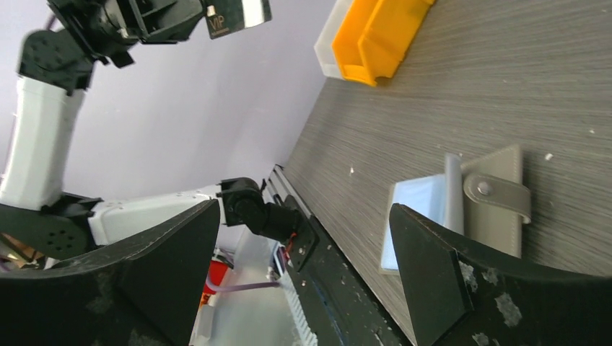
the point at (351, 98) distance to camera (inches)	23
estimated depth of the point at (150, 329) (inches)	3
the point at (351, 98)–the point at (104, 314) distance (inches)	22
point-to-point distance the point at (488, 37)–the point at (150, 329) (inches)	15
